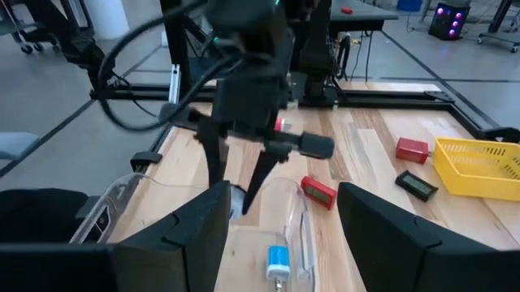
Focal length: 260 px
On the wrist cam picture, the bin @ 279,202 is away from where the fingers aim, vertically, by 19.7 cm down.
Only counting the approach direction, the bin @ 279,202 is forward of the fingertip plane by 30.4 cm.
